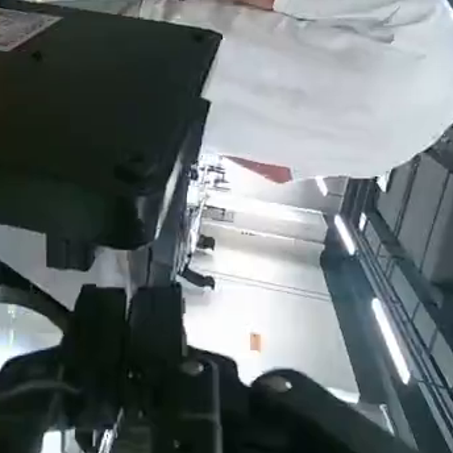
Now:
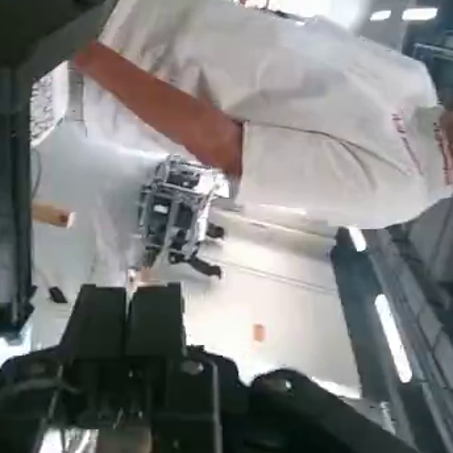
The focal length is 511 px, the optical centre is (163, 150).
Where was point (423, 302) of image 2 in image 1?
[416, 302]
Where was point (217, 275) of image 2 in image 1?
[210, 286]
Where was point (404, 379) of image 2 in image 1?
[402, 381]
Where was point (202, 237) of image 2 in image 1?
[193, 249]
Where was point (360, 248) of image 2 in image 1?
[350, 251]
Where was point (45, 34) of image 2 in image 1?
[203, 80]
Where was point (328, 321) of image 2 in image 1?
[323, 327]
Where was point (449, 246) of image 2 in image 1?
[439, 246]
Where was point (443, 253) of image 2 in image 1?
[433, 253]
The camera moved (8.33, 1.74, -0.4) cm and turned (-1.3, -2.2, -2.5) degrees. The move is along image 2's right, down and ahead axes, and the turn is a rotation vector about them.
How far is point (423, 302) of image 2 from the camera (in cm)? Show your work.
Same point in image 1: (416, 302)
Lens distortion: small
With the camera's turn undone = (416, 302) rotated by (1.3, 2.2, 2.5) degrees = (432, 304)
Parallax in x = 432 - 423 = 9 px, too small to triangulate
Depth: about 486.4 cm
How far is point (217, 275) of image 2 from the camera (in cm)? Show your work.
Same point in image 1: (210, 286)
Lens distortion: small
With the camera's turn undone = (210, 286) rotated by (1.3, 2.2, 2.5) degrees = (224, 277)
Parallax in x = 224 - 217 = 7 px, too small to triangulate
Depth: about 663.1 cm
